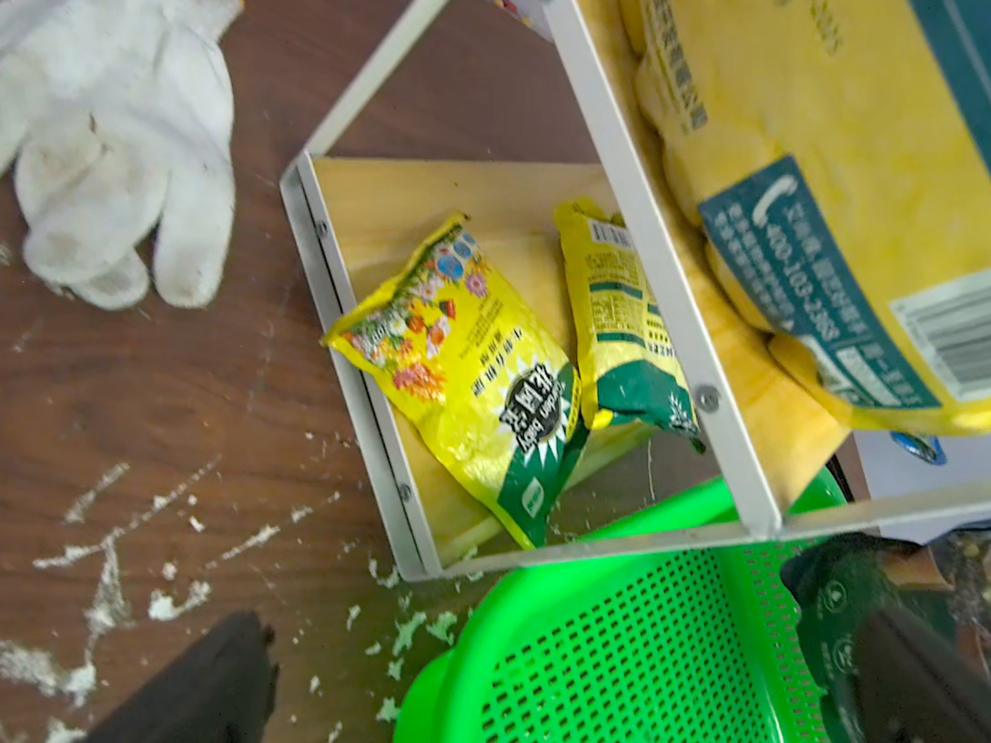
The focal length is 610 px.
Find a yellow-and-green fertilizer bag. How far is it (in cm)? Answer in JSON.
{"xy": [446, 334], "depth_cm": 29.3}
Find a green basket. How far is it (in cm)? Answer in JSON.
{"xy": [615, 714], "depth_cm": 35.0}
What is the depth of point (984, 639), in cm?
30.0
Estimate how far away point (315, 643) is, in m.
0.265
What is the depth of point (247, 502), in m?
0.265
